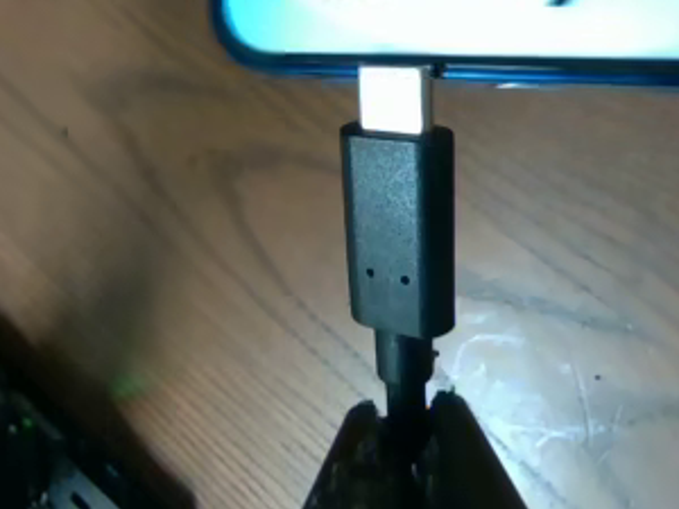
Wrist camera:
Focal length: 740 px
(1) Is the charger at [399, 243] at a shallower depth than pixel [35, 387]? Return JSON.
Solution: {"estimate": true}
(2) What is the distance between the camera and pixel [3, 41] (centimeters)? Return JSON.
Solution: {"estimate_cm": 44.8}
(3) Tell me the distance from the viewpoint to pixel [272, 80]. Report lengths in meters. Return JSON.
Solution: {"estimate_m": 0.353}
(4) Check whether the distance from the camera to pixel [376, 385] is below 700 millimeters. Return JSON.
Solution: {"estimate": true}
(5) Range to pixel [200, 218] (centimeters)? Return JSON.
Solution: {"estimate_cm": 37.7}
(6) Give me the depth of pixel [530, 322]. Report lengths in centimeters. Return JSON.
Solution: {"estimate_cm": 29.5}
